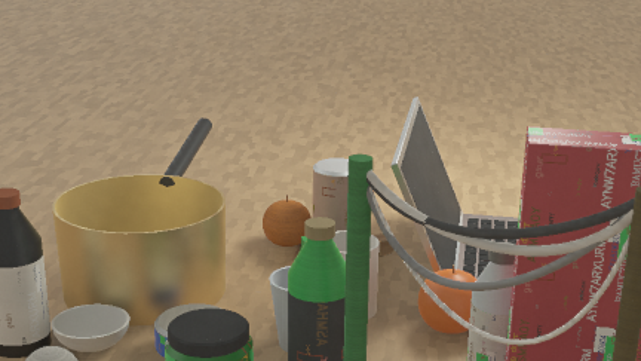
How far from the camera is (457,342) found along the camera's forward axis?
116.4cm

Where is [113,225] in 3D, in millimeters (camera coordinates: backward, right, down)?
(-1346, -264, 58)

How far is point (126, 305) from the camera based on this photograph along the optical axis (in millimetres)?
1187

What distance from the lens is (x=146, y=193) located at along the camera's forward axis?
1.35 meters

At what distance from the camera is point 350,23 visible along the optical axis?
2.95m

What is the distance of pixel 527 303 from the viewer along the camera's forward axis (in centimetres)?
95.2

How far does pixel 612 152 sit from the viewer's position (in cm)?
89.3

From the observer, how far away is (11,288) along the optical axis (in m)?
1.10

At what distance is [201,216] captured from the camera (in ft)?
4.38

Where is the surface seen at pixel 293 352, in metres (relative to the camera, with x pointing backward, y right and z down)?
(-1.051, -0.028, 0.175)
